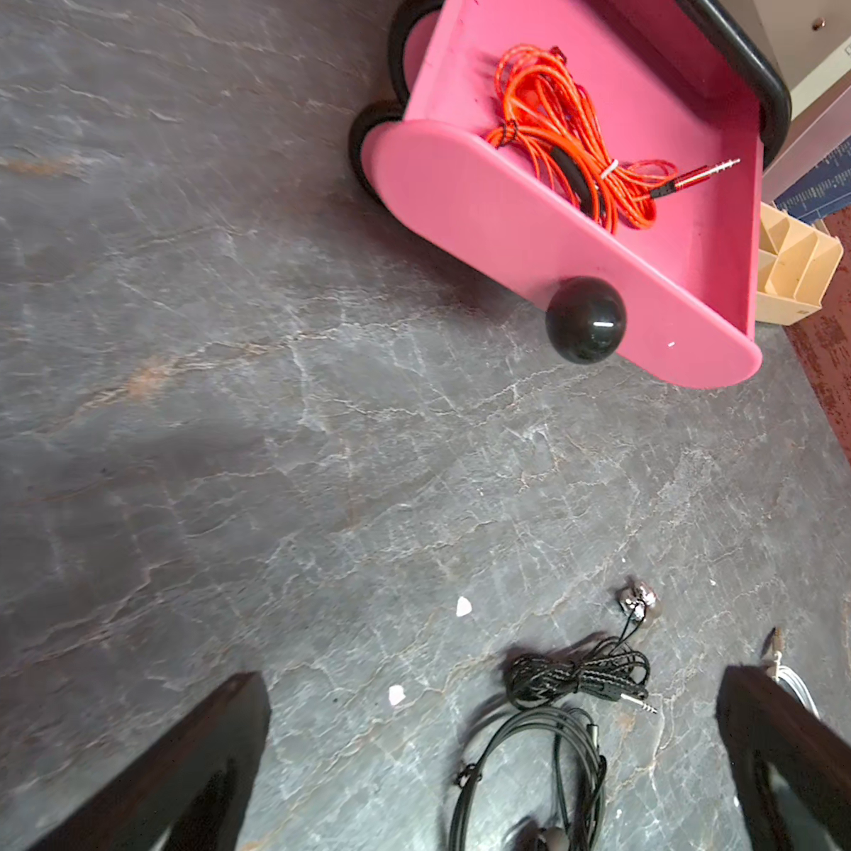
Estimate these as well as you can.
| lateral correction for the round black knob near (x=587, y=314) | right |
| Aim at the round black knob near (x=587, y=314) image vertical direction | up |
